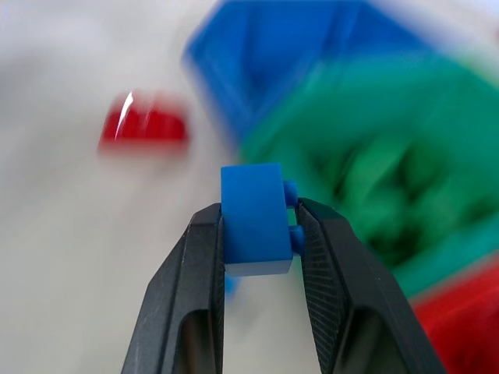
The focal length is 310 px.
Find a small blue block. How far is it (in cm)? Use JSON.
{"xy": [253, 229], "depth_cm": 9.0}
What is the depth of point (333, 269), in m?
0.064
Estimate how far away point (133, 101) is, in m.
0.233
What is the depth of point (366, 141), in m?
0.212
